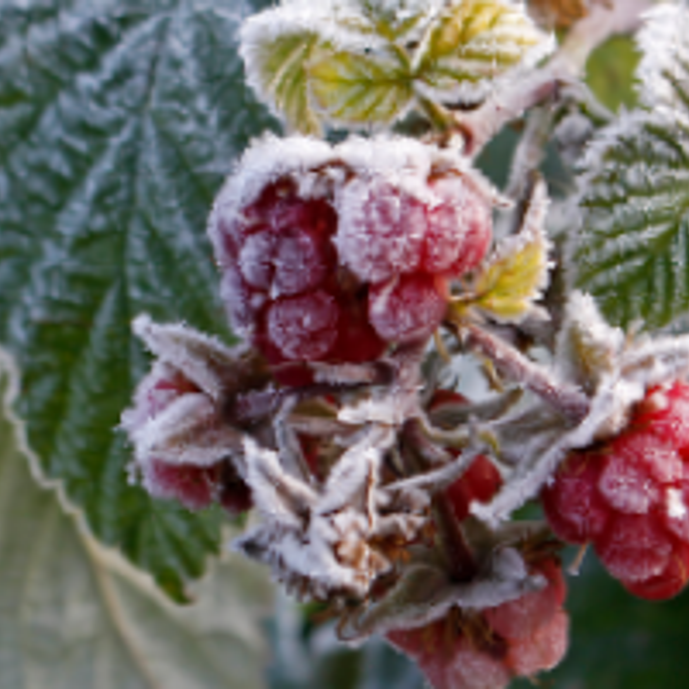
Find the true width of the frosted raspberry at pixel (346, 246).
19 mm

The frosted raspberry at pixel (346, 246) — depth?
(A) 102 mm
(B) 54 mm
A

